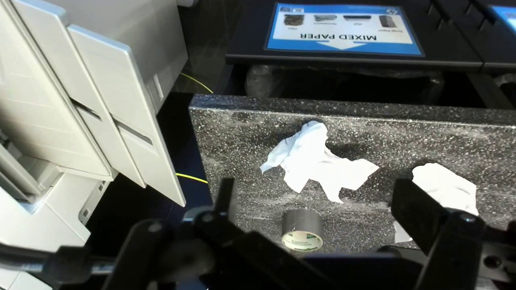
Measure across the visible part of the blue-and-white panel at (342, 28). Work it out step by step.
True span: about 28.9 cm
Opposite edges: (270, 25), (412, 31)
Span in pixels = sqrt((412 - 270)^2 + (31 - 25)^2) = 142 px
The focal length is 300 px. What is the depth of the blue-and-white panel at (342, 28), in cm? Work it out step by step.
Distance = focal length * true span / span in pixels = 300 * 28.9 / 142 = 61.1 cm
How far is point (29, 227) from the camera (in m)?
0.571
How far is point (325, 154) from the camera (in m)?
0.412
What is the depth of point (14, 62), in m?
0.424
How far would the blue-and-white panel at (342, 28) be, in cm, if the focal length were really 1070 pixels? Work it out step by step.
Distance = focal length * true span / span in pixels = 1070 * 28.9 / 142 = 217.8 cm
